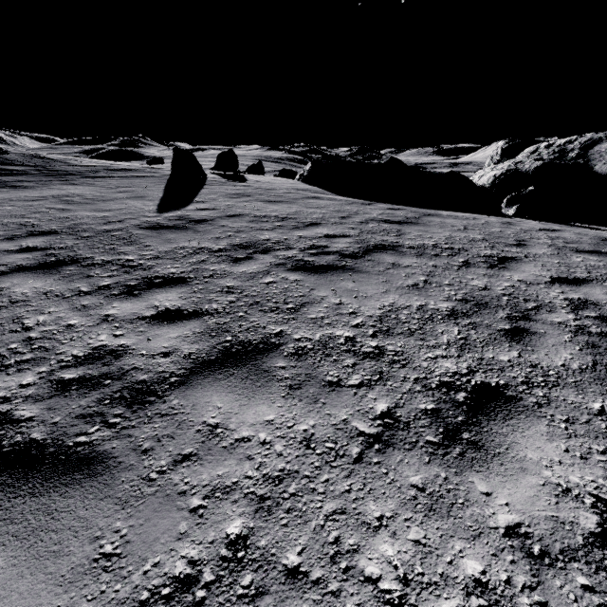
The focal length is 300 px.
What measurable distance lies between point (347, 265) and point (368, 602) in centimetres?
432

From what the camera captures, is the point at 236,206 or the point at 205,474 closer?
the point at 205,474

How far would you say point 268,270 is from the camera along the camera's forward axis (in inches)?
193

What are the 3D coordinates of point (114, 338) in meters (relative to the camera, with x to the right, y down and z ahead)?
(-1.99, 0.36, 3.20)

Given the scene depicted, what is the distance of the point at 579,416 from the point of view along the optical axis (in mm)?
2377

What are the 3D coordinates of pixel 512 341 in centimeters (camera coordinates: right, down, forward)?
(225, 41, 326)

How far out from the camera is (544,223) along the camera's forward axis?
997 cm

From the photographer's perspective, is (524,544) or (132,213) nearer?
(524,544)

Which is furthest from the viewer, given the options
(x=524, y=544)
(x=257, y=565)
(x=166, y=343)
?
(x=166, y=343)

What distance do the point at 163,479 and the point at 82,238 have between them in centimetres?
609

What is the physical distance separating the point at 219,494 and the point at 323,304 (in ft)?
8.23

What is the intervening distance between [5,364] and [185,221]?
5306 mm

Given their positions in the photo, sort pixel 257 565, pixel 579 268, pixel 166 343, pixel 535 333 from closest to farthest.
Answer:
pixel 257 565
pixel 166 343
pixel 535 333
pixel 579 268

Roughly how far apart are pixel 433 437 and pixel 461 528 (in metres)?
0.59

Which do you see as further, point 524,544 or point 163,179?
point 163,179

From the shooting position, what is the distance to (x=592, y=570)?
1.52 metres

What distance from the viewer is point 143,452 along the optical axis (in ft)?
6.71

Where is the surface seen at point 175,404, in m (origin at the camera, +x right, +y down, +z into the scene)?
(-1.02, 0.81, 2.42)

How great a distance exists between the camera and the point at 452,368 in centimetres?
286

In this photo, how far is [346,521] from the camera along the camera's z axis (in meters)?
1.70

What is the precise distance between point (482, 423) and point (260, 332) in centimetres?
219

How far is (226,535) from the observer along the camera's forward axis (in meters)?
1.63

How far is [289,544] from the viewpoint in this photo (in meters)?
1.59
